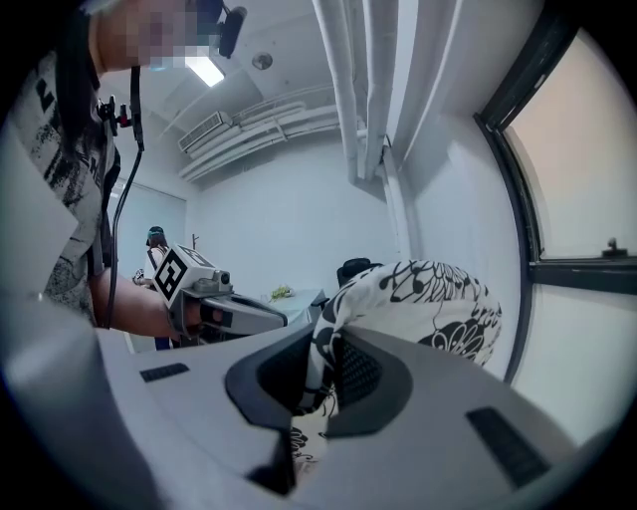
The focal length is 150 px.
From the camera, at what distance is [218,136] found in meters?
1.56

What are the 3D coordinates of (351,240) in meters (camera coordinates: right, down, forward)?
(0.355, -0.124, 1.731)

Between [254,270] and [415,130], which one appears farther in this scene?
[254,270]

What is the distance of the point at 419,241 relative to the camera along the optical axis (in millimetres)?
1252

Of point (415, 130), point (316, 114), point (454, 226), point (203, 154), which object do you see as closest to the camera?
point (454, 226)

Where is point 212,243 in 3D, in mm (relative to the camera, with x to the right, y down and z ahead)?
(-1828, -128, 2206)

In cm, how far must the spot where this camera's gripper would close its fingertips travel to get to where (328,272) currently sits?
167.8

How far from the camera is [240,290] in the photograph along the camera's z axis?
2.03m

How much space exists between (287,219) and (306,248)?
0.47 m

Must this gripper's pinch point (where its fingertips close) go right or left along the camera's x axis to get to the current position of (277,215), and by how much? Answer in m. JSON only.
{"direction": "left", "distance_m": 0.591}

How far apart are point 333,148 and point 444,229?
5.720 feet

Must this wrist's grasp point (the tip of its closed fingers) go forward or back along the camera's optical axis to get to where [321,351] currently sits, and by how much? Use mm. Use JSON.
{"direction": "back", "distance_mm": 25}

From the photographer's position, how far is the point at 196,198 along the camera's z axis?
2.37m

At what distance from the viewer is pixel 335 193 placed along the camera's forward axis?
1802mm

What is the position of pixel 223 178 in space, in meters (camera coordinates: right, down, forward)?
(-1.751, -1.295, 2.264)

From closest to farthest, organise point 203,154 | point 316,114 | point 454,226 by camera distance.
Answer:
point 454,226, point 316,114, point 203,154

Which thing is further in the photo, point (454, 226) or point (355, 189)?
point (355, 189)

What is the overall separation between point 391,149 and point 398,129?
24.4 cm

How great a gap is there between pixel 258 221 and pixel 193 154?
158.0 centimetres

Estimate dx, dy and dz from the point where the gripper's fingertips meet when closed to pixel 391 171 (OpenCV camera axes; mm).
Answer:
(611, -736, 1034)

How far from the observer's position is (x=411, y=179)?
1189 millimetres

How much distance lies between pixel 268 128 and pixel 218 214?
1570 millimetres

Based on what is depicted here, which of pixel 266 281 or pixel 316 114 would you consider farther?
pixel 266 281

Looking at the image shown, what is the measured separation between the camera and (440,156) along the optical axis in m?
0.67

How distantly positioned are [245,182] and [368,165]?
186.9 cm

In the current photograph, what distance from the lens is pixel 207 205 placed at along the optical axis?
230.6cm

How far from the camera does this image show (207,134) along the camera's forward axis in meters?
1.49
